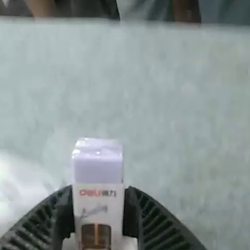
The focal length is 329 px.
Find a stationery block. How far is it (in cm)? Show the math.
Position in the image: (98, 164)
Opposite edges: (74, 218), (123, 217)
Size in pixels = √((123 − 74)² + (218 − 217)²) = 49 px
Real size ≈ 1.9 cm
Distance from the camera = focal length × real size ÷ size in pixels = 329 × 1.9 ÷ 49 = 12.8 cm
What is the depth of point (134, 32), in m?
0.510
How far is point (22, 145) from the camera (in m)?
0.423
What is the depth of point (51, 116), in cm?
44.1
